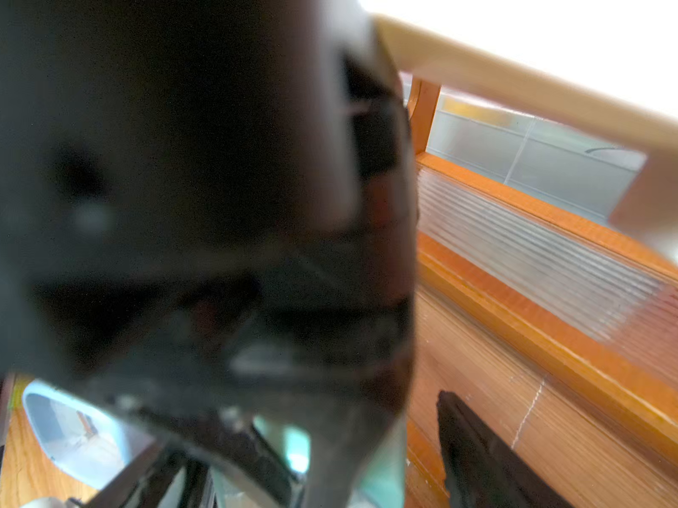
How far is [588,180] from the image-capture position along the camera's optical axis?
28.0 centimetres

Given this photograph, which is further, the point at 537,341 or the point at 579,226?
the point at 579,226

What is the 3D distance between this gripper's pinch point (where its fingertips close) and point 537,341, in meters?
0.129

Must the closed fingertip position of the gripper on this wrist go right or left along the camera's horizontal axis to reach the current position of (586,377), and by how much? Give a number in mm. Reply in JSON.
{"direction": "right", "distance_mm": 127}

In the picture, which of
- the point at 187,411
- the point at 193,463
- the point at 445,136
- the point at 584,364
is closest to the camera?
the point at 187,411

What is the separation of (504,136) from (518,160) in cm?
2.9

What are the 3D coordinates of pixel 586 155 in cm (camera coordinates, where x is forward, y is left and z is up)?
(27.6, -23.1, 8.6)

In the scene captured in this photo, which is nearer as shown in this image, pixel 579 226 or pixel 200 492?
pixel 200 492

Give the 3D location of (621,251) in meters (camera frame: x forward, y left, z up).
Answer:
(0.222, -0.209, 0.002)

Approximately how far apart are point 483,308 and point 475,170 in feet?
0.727

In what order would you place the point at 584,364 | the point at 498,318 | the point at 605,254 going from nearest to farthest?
the point at 584,364 < the point at 498,318 < the point at 605,254

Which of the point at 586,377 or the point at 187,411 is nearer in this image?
the point at 187,411

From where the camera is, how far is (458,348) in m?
0.338

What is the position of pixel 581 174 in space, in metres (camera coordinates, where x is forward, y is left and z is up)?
(0.283, -0.231, 0.071)

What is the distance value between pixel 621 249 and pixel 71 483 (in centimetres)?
45.6

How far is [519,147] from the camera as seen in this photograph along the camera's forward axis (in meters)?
0.312

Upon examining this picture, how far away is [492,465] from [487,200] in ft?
0.817

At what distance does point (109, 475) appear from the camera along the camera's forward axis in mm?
195

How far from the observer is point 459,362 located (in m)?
0.325

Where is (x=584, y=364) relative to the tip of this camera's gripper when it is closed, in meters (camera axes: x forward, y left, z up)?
(0.052, -0.125, -0.002)

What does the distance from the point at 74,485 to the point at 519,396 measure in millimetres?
402

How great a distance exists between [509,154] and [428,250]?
197 mm

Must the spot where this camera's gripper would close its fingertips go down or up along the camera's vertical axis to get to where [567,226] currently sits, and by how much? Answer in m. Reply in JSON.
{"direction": "up", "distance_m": 0.070}

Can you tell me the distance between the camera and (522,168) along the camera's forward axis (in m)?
0.315

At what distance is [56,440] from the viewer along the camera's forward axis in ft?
0.668

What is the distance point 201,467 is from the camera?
84 millimetres

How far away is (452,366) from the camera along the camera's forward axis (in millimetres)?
321
